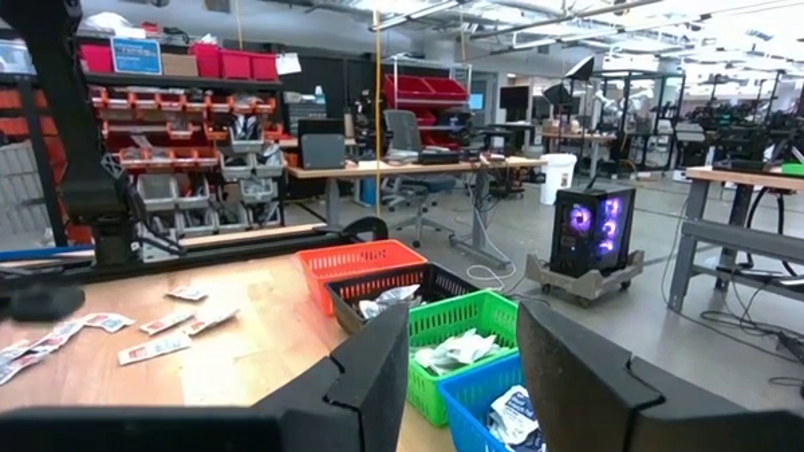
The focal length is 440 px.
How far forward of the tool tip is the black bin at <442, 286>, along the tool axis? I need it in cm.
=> approx. 40.4 cm
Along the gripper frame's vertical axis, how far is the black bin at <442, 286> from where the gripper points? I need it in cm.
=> down by 19.0 cm
